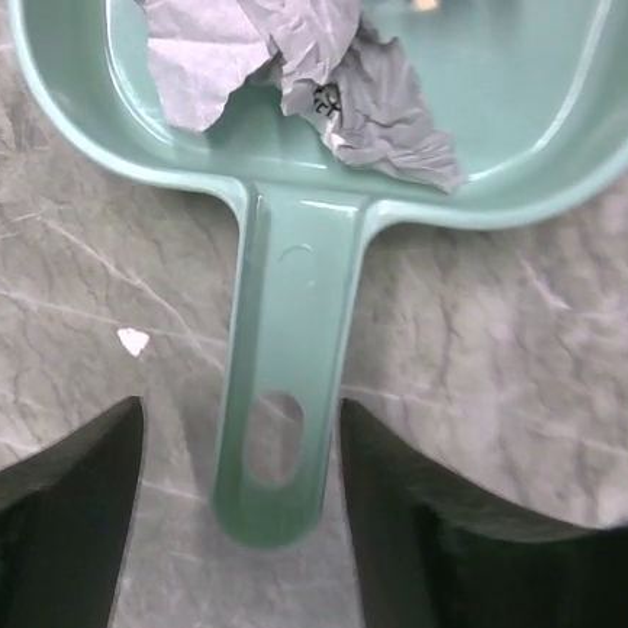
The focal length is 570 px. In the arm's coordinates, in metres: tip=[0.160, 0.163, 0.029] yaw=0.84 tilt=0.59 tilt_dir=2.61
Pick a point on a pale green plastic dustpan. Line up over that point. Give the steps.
Pale green plastic dustpan: at (548, 93)
Where the gripper would land: (251, 385)
Error right in the image ≈ 0.074 m
Error up in the image ≈ 0.080 m
Image right, in the arm's axes = (cos(yaw), sin(yaw)) = (cos(0.84), sin(0.84)) = (0.667, 0.745)
Image up, in the arm's axes = (-sin(yaw), cos(yaw)) = (-0.745, 0.667)
Move = error right × image right + error up × image up = 0.074 × (0.667, 0.745) + 0.080 × (-0.745, 0.667) = (-0.010, 0.108) m
Goal = tip + move = (0.160, 0.163) + (-0.010, 0.108) = (0.150, 0.271) m
Distance to move = √((-0.010)² + 0.108²) = 0.108 m
Lined up to begin with (within 0.02 m)? 0.108 ≥ 0.02, so no
